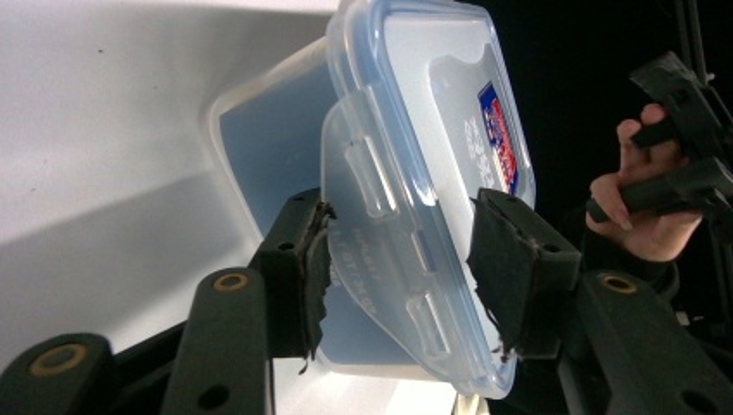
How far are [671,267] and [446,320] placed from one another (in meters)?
0.337

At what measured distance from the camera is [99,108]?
96 millimetres

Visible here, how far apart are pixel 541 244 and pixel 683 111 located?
260mm

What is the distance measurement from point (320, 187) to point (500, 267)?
0.151ft

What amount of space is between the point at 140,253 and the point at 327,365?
0.272ft

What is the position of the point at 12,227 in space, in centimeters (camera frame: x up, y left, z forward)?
(-0.4, 7.4, 7.8)

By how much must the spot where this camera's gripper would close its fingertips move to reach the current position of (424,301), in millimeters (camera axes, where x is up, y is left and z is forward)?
(-16, -5, -21)

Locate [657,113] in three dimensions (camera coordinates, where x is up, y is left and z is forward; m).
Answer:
(0.068, -0.209, 0.267)

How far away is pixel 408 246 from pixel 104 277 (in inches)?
2.89

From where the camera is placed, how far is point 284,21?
0.557 feet

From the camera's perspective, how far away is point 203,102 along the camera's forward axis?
0.406ft

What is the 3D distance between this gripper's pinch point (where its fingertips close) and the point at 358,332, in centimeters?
3.7

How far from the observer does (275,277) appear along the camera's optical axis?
73 mm

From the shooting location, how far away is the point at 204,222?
0.115m

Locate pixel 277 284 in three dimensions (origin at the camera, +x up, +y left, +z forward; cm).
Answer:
(-1.5, 1.7, 7.3)

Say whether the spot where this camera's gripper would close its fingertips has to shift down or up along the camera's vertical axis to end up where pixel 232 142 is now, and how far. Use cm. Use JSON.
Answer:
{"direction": "up", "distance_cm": 2.9}

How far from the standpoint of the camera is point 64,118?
89 millimetres

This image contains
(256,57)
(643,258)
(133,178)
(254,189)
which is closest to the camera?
(133,178)

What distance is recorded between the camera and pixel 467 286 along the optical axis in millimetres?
94

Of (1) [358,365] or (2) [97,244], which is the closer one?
(2) [97,244]

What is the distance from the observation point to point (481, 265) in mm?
92

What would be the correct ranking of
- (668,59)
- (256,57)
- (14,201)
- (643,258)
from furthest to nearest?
1. (643,258)
2. (668,59)
3. (256,57)
4. (14,201)

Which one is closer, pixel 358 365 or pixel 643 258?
pixel 358 365

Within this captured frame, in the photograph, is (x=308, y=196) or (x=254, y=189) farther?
(x=254, y=189)

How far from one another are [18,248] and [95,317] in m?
0.021

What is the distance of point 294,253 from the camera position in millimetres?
71

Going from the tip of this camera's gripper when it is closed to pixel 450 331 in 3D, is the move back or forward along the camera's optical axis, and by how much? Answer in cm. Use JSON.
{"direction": "back", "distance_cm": 2.0}
